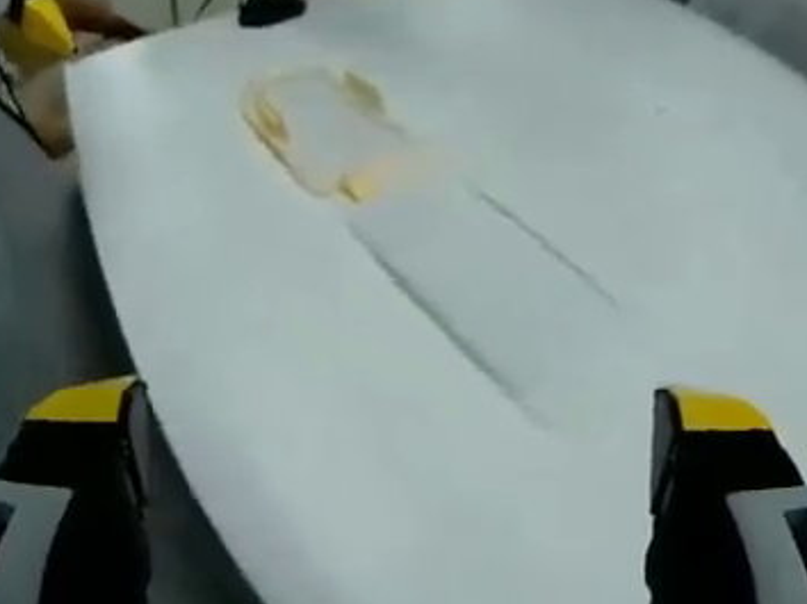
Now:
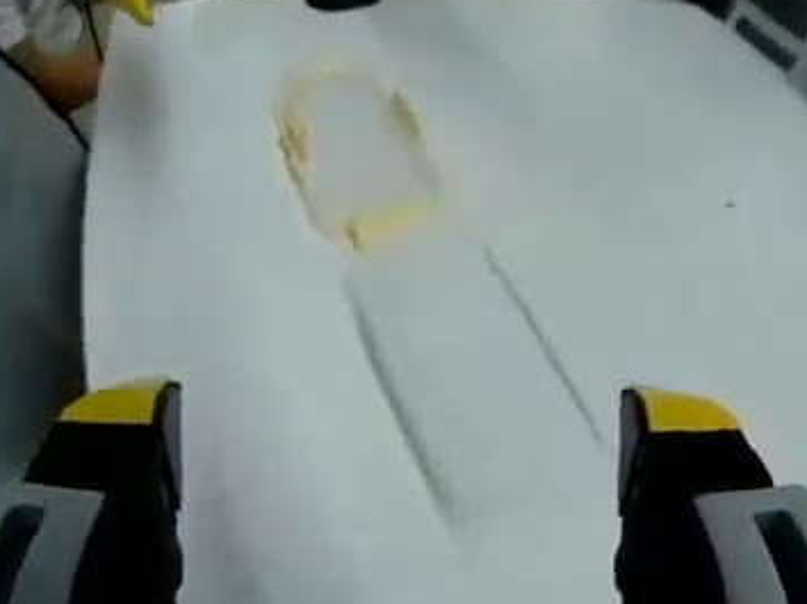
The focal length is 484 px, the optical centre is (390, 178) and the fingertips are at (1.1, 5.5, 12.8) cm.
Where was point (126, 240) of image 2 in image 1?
[134, 234]
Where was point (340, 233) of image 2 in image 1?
[335, 191]
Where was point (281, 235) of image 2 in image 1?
[282, 203]
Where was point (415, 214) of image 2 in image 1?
[399, 165]
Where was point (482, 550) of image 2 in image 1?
[542, 414]
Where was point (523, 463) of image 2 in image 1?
[560, 341]
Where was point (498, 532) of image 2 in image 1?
[553, 398]
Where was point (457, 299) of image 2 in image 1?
[456, 223]
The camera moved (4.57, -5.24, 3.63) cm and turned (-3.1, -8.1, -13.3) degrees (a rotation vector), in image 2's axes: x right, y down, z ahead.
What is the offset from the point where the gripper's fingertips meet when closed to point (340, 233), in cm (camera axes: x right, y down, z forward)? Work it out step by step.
Match in image 1: (335, 191)
Lens distortion: small
With the camera's turn undone = (335, 191) rotated by (3.1, 8.1, 13.3) degrees = (405, 160)
Shift in y = 160 − 233 = -73 px
Pixels from centre = 160 − 178 = -18 px
Depth = (focal length × move down − pixels from centre × move ahead) ÷ shift = (484 × (-5.24) − (-18) × 3.63) ÷ (-73) = (-2536.16 − (-65.34)) ÷ (-73) = -2470.82 ÷ (-73) = 33.8 cm
Right of the camera = (x − centre x) × depth ÷ focal length = (340 − 390) × 33.8 ÷ 484 = -3.5 cm
Down from the camera = (y − centre y) × depth ÷ focal length = (233 − 178) × 33.8 ÷ 484 = 3.8 cm
From the fingertips = (right, down, depth) − fingertips = (-3.5, 3.8, 33.8) − (1.1, 5.5, 12.8) = (-4.6, -1.7, 21.0) cm
If I closed now, would that point be between the fingertips? no
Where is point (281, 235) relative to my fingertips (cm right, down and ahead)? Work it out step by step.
Match in image 1: (282, 203)
Lens distortion: small
With the camera's turn undone = (282, 203) rotated by (3.1, 8.1, 13.3) degrees = (352, 160)
Shift in y = 160 − 235 = -75 px
Pixels from centre = 160 − 178 = -18 px
Depth = (focal length × move down − pixels from centre × move ahead) ÷ shift = (484 × (-5.24) − (-18) × 3.63) ÷ (-75) = (-2536.16 − (-65.34)) ÷ (-75) = -2470.82 ÷ (-75) = 32.9 cm
Right of the camera ≈ -7.6 cm
Down from the camera ≈ 4.0 cm
From the fingertips = (right, down, depth) − fingertips = (-7.6, 4.0, 32.9) − (1.1, 5.5, 12.8) = (-8.7, -1.5, 20.1) cm
If I closed now, would that point be between the fingertips? no
